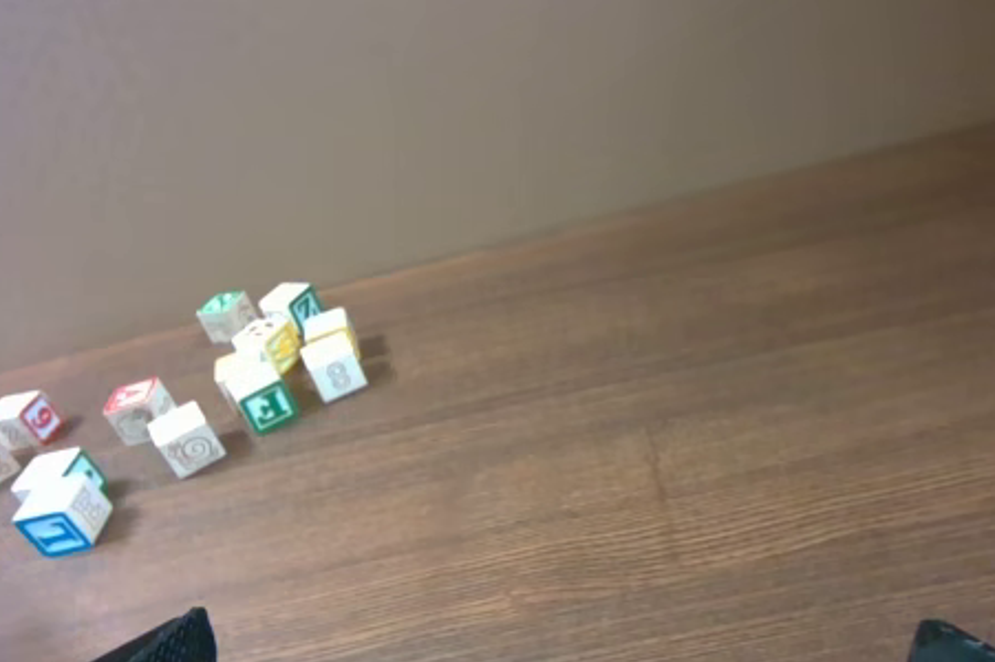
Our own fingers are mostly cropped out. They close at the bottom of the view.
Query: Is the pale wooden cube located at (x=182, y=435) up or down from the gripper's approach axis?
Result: You'd move down.
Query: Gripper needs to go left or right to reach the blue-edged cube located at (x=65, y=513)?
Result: Should be left.
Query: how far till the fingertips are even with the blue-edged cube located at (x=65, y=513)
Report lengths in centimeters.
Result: 24.7 cm.
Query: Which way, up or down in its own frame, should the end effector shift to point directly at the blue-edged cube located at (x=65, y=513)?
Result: Move down.
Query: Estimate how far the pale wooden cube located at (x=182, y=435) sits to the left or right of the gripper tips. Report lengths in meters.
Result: My estimate is 0.225 m to the left.
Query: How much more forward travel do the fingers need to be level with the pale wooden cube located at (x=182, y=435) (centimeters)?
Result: 29.8 cm from the fingertips.
